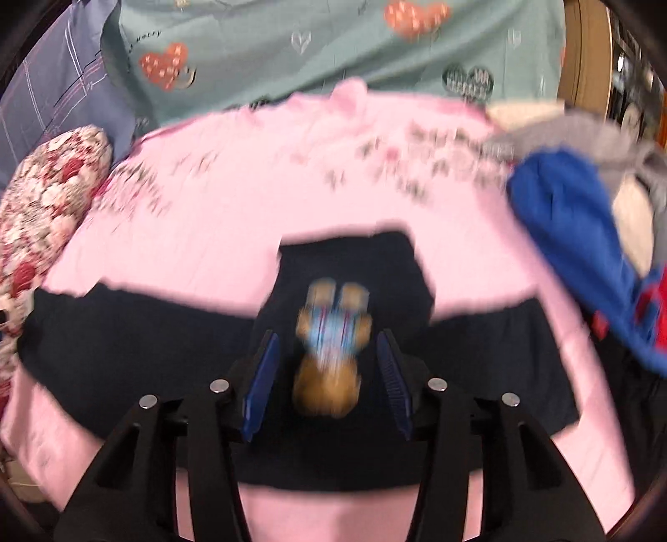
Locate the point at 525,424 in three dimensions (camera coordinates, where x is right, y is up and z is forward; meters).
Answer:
(0.058, -0.045, 0.049)

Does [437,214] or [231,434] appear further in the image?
[437,214]

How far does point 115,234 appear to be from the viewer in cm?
31.9

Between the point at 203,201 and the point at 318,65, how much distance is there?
400 mm

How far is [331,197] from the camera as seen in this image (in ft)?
1.02

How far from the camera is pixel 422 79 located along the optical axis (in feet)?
1.52

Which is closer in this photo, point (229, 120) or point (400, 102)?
point (400, 102)

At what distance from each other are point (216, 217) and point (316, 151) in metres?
0.19

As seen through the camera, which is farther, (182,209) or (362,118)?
(362,118)

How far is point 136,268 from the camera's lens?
269 millimetres

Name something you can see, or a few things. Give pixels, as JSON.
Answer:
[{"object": "blue garment", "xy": [584, 259]}]

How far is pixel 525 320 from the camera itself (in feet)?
0.53

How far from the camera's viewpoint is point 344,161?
1.168ft

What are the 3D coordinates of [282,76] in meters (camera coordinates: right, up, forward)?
(-0.109, 0.447, 0.455)

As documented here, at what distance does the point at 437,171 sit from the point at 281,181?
22.6 centimetres

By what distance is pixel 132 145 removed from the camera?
43.5cm

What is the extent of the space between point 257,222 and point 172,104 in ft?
1.80

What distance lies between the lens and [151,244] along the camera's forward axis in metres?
0.29
